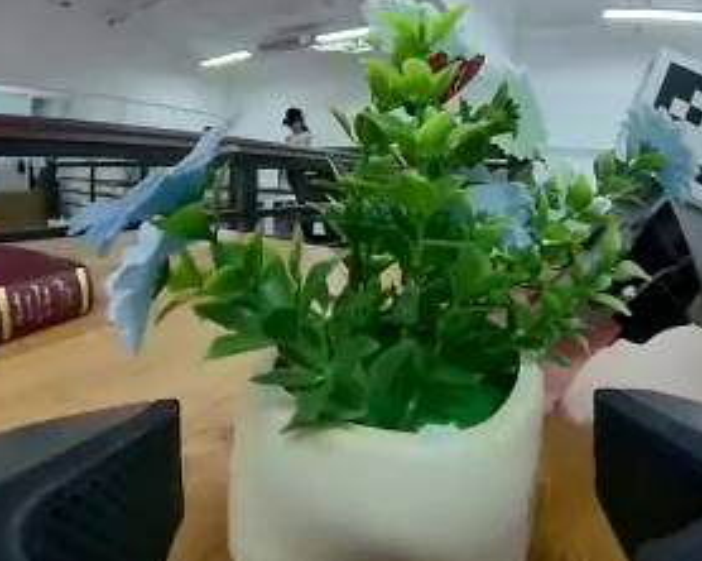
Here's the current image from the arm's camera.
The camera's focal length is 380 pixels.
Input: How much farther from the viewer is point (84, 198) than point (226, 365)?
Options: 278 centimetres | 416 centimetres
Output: 416 centimetres
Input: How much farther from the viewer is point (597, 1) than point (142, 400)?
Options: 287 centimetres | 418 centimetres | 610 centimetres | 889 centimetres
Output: 287 centimetres
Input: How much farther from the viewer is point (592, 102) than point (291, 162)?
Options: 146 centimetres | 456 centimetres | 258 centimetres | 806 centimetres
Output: 258 centimetres
